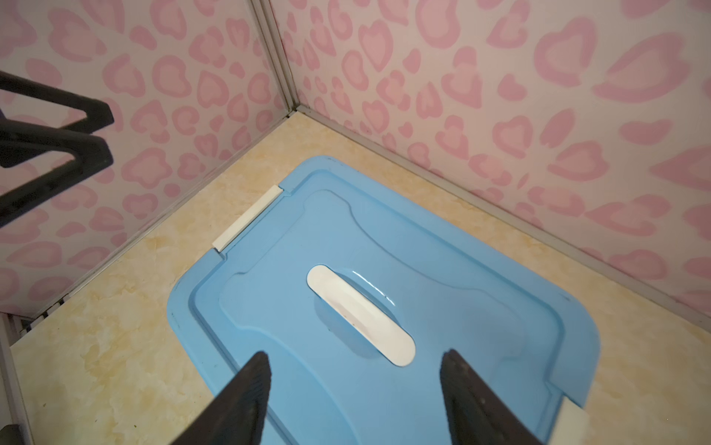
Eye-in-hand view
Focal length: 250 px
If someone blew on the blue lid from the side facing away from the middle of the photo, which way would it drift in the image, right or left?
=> left
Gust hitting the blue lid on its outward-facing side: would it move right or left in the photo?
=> left
